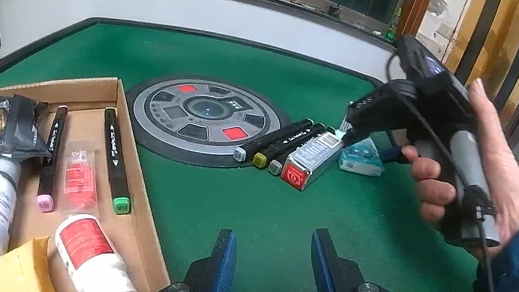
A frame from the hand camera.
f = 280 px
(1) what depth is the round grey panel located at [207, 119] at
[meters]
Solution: The camera is 0.316 m from the round grey panel located at [207, 119].
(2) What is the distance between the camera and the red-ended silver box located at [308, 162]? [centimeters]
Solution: 26.2 cm from the camera.
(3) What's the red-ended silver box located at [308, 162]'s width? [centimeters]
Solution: 3.2 cm, roughly.
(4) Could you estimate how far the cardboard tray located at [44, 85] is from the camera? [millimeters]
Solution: That's 214 mm.
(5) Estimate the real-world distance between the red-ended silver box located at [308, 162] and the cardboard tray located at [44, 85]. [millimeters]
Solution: approx 295 mm
